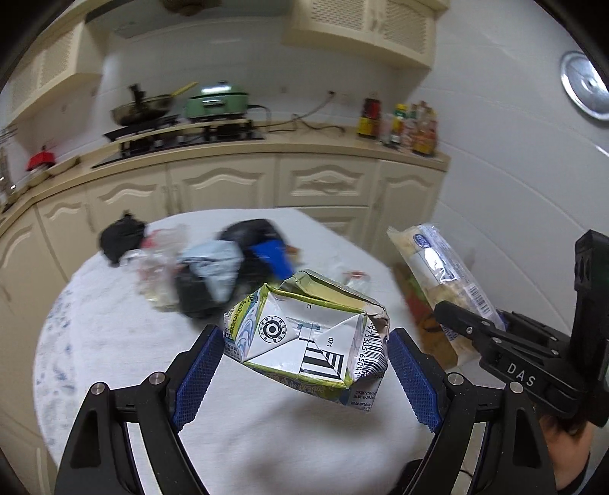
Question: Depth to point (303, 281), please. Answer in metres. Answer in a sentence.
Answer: The distance from the camera to point (303, 281) comes out to 0.13 meters.

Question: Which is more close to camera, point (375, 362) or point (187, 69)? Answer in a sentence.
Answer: Looking at point (375, 362) and point (187, 69), what sits nearer the lens is point (375, 362).

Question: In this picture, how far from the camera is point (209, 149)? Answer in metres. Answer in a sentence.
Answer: The distance from the camera to point (209, 149) comes out to 0.77 meters.

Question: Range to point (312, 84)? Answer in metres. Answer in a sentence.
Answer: In camera coordinates, point (312, 84) has a depth of 1.09 meters.

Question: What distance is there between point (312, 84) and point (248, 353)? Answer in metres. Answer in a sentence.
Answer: The direct distance between point (312, 84) and point (248, 353) works out to 1.43 meters.

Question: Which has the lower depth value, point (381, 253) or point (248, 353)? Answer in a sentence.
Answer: Measured from the camera, the closer of point (381, 253) and point (248, 353) is point (248, 353).

